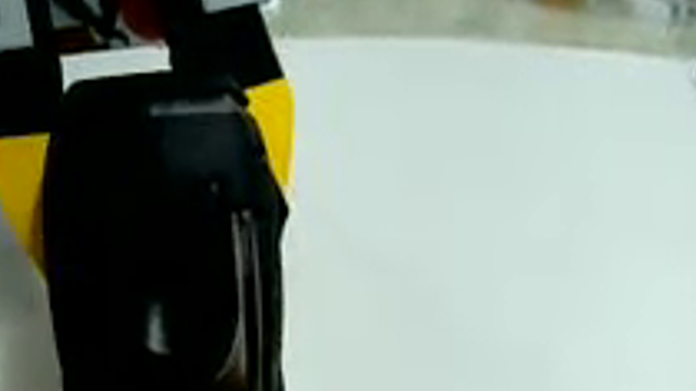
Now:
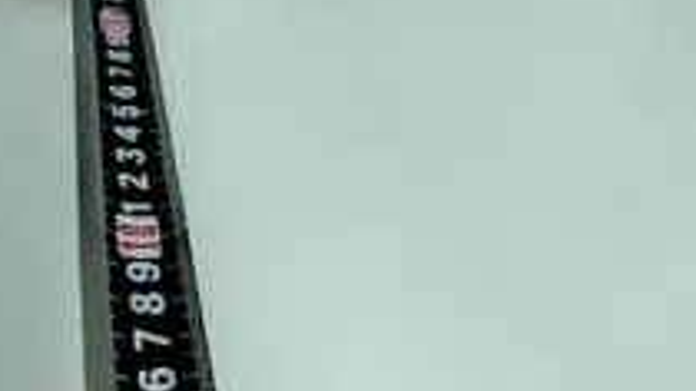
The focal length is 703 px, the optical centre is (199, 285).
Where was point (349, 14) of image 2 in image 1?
out of view
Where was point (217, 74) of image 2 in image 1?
out of view
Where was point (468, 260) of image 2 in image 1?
out of view
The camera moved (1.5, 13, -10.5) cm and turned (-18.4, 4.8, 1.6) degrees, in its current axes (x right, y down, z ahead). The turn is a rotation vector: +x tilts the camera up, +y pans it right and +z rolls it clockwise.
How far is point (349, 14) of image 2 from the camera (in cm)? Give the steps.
In image 1: out of view, so can't triangulate
Estimated depth ≈ 25.2 cm
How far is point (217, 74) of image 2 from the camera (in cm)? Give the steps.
In image 1: out of view, so can't triangulate
Estimated depth ≈ 22.7 cm
